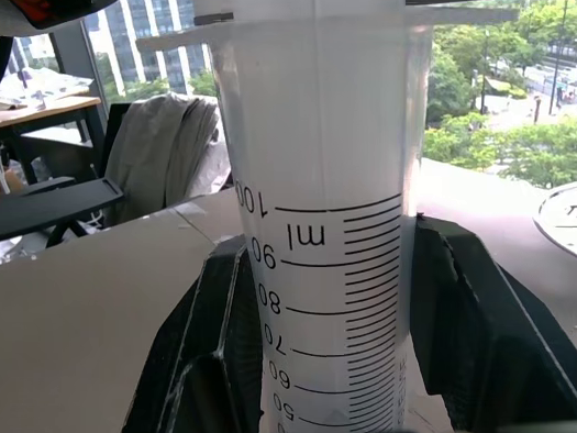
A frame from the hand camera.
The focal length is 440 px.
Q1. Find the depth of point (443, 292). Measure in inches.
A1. Depth: 2.8 inches.

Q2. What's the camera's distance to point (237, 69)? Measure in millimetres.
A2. 67 millimetres from the camera.

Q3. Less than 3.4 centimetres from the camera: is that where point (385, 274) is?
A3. no

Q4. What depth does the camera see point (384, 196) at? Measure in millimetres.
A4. Close to 71 millimetres.

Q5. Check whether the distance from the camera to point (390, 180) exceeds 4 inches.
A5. no

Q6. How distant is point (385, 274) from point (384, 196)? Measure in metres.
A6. It's about 0.015 metres.

